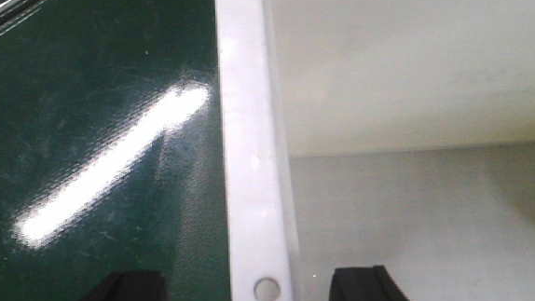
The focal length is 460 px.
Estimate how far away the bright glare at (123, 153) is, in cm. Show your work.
Physical span: about 18.4 cm
Endpoints: (22, 240), (202, 86)
Span in pixels = sqrt((202 - 22)^2 + (240 - 86)^2) = 237 px
Distance = focal length * physical span / span in pixels = 460 * 18.4 / 237 = 35.7 cm
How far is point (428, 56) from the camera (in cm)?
25.0
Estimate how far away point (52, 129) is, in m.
0.374
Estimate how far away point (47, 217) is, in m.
0.347
